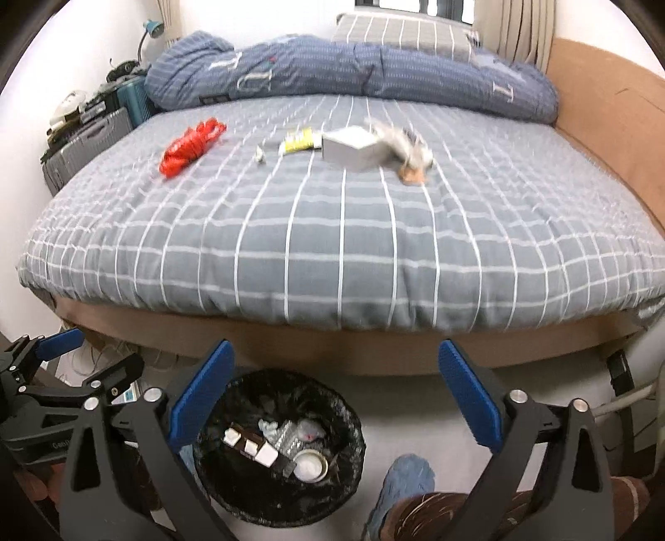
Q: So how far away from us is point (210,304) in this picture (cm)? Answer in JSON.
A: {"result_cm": 23.8}
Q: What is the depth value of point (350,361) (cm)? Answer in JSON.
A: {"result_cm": 35.7}
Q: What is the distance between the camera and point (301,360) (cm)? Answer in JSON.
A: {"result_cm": 36.5}
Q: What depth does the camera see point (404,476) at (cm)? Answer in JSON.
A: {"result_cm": 42.9}
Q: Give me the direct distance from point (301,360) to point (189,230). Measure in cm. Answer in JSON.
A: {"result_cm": 24.0}
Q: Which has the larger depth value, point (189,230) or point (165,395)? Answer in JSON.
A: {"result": "point (189,230)"}
